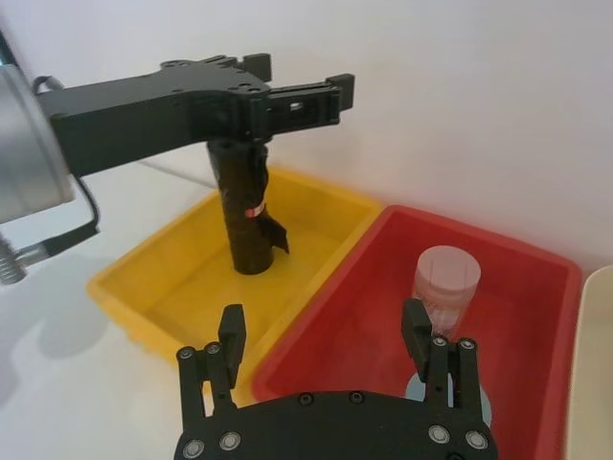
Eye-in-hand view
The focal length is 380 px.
Q: Quick one: the bins at column 192, row 259 or pixel column 559, row 102, which is farther out from the camera?
A: bins at column 192, row 259
Q: Which one is closer up, pixel column 306, row 423 or pixel column 460, row 195?
A: pixel column 306, row 423
Q: What is the distance between the camera and pixel column 538, row 267? (Unit: meters) Leave out the unit.
A: 0.34
Q: At what distance from the camera does pixel column 261, row 303 appear? (Unit: meters) Leave out the unit.
A: 0.40
Q: How distant is pixel column 538, row 267 from the bins at column 192, row 259? (Unit: meters) Leave out the unit.
A: 0.35
Q: How far away does pixel column 425, row 173 sit from the point where this was shot? (Unit: meters) Leave out the unit.
A: 0.39
Q: depth of pixel column 345, row 311
(Unit: meters) Leave out the unit.
A: 0.36
